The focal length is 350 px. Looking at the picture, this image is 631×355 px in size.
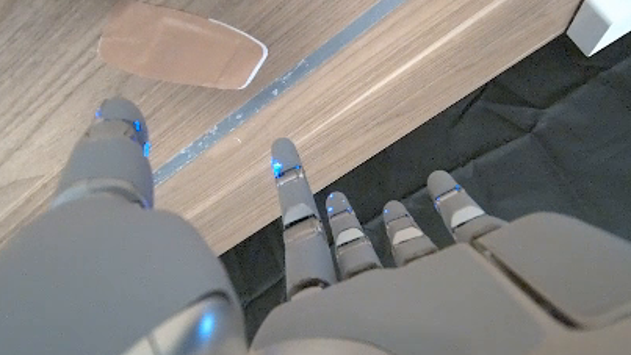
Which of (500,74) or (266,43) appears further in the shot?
(500,74)

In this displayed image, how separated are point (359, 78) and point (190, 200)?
0.212 meters

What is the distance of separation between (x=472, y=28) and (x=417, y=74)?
0.063 meters

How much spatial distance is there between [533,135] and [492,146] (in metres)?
0.050

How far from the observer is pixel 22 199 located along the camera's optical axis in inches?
10.11

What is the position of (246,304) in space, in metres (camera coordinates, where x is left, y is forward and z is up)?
(0.119, 0.593, -0.202)

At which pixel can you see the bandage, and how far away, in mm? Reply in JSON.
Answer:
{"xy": [182, 49], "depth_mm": 212}

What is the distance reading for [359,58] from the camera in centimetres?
30.6

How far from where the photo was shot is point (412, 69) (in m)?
0.362

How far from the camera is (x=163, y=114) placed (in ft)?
0.828

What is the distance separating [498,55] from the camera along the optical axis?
0.430 meters

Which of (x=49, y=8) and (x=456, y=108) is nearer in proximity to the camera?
(x=49, y=8)

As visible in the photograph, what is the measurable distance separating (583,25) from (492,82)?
0.113 m

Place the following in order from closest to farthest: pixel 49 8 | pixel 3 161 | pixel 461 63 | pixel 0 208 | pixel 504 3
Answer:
pixel 49 8 → pixel 3 161 → pixel 0 208 → pixel 504 3 → pixel 461 63

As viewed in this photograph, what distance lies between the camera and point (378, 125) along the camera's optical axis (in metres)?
0.437

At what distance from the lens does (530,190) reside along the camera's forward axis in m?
0.462

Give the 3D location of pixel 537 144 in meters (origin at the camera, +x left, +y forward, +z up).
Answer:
(-0.296, 0.468, 0.040)

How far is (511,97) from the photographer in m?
0.492
